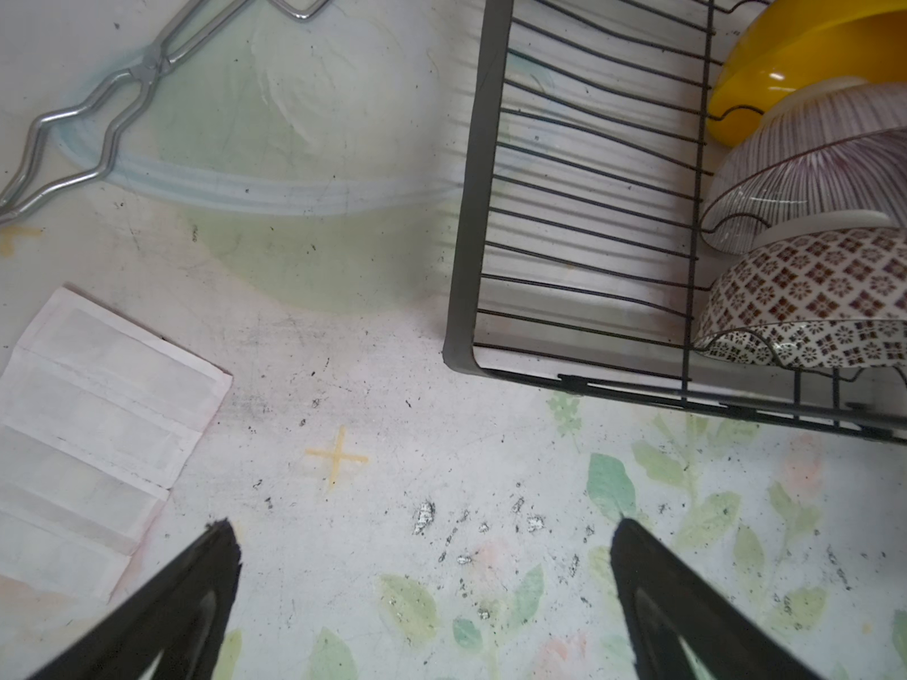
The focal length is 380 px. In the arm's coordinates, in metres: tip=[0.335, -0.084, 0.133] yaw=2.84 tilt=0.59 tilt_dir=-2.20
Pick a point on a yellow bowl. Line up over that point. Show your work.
Yellow bowl: pixel (786, 36)
Where the gripper would land: (379, 447)
Gap right in the image ≈ 0.199 m
Gap up in the image ≈ 0.197 m
Image right, in the arm's axes = (cos(yaw), sin(yaw)) = (cos(2.84), sin(2.84)) = (-0.955, 0.297)
Image up, in the arm's axes = (-sin(yaw), cos(yaw)) = (-0.297, -0.955)
Move = gap right × image right + gap up × image up = 0.199 × (-0.955, 0.297) + 0.197 × (-0.297, -0.955) = (-0.249, -0.129) m
New position = tip + move = (0.335, -0.084) + (-0.249, -0.129) = (0.086, -0.213) m
Length of the move = √((-0.249)² + (-0.129)²) = 0.280 m
Lined up before the move (within 0.02 m)? 0.280 ≥ 0.02, so no
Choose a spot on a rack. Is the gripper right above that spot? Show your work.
Rack: pixel (585, 267)
Where the gripper would land: (379, 447)
Gap right in the image ≈ 0.131 m
Gap up in the image ≈ 0.100 m
Image right, in the arm's axes = (cos(yaw), sin(yaw)) = (cos(2.84), sin(2.84)) = (-0.955, 0.297)
Image up, in the arm's axes = (-sin(yaw), cos(yaw)) = (-0.297, -0.955)
Move = gap right × image right + gap up × image up = 0.131 × (-0.955, 0.297) + 0.100 × (-0.297, -0.955) = (-0.155, -0.057) m
New position = tip + move = (0.335, -0.084) + (-0.155, -0.057) = (0.180, -0.141) m
Length of the move = √((-0.155)² + (-0.057)²) = 0.165 m
Lined up (within 0.02 m)? 0.165 ≥ 0.02, so no
